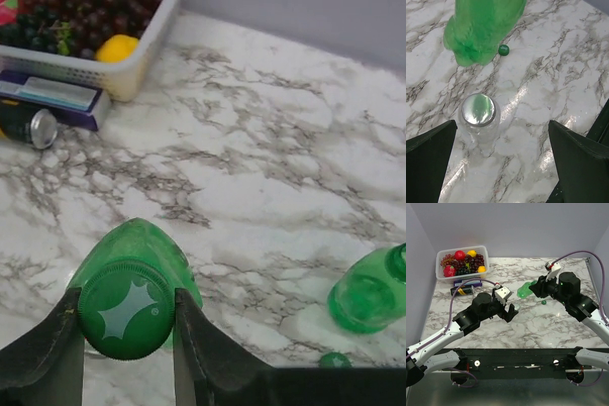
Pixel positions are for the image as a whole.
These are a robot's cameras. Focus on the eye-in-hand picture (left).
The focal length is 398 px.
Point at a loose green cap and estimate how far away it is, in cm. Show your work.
Location: (334, 360)
Endpoints: (319, 359), (348, 359)
Apparent size = 348 - 319 = 29 px
Real size: about 2.8 cm
Depth = focal length * real size / apparent size = 398 * 2.8 / 29 = 38.4 cm
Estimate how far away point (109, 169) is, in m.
0.56
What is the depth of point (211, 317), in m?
0.45
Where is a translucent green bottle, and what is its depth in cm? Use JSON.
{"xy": [148, 246], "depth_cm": 16.1}
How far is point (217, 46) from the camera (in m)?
0.61
